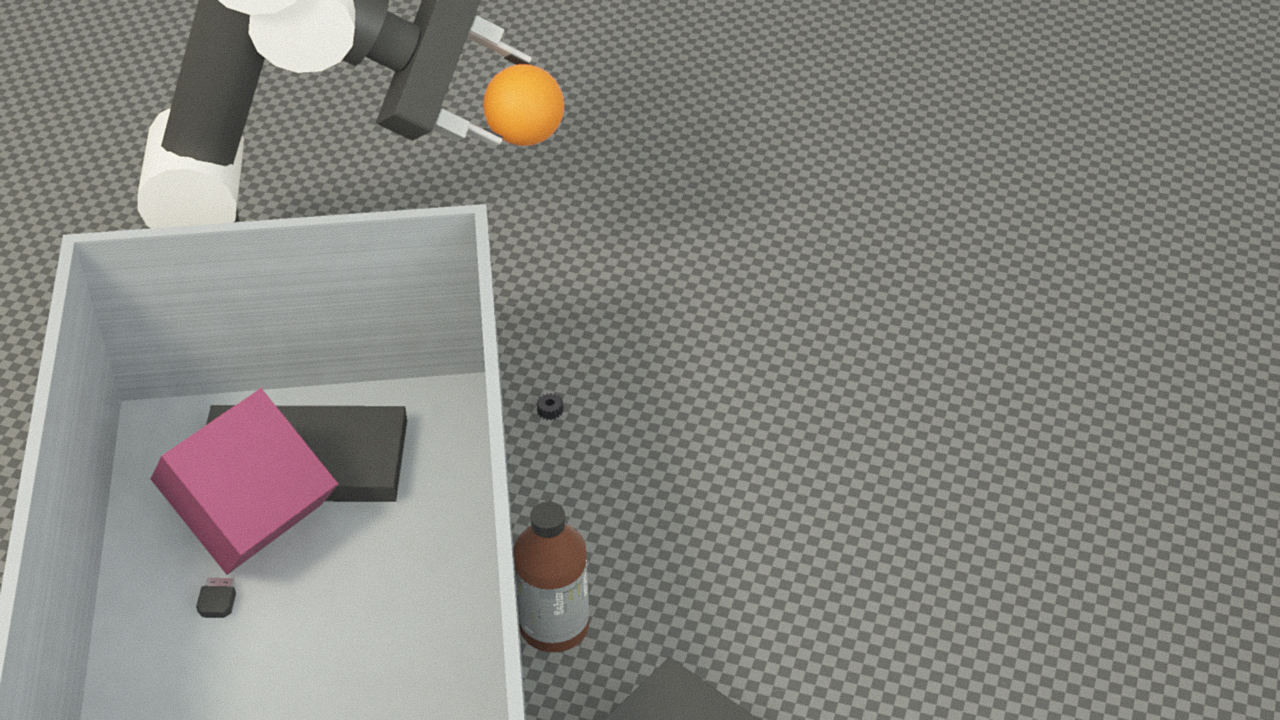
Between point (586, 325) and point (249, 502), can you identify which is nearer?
point (249, 502)

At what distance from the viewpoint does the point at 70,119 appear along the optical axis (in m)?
2.215

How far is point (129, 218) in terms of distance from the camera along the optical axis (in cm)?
208.5

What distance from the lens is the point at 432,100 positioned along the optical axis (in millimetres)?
1750

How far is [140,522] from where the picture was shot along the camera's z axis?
1.763m

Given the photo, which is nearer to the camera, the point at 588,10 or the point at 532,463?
the point at 532,463

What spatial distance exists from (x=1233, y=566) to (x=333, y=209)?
1049 millimetres

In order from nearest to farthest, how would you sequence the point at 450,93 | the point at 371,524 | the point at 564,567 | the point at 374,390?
the point at 564,567 < the point at 371,524 < the point at 374,390 < the point at 450,93

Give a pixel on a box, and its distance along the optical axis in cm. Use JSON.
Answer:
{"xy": [243, 480], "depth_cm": 167.6}

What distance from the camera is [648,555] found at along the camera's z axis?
173.5cm

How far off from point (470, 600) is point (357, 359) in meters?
0.314

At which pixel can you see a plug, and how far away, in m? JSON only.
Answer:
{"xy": [216, 598], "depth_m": 1.681}

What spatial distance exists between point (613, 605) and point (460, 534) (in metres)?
0.169

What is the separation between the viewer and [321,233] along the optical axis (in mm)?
1749

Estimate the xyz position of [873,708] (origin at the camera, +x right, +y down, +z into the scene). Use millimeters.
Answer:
(206, 307, 1612)

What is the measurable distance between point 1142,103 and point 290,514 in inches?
46.18

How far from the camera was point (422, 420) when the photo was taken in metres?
1.856

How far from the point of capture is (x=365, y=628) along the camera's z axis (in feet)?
5.486

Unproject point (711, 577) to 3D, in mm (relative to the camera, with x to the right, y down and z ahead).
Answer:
(67, 204, 1716)
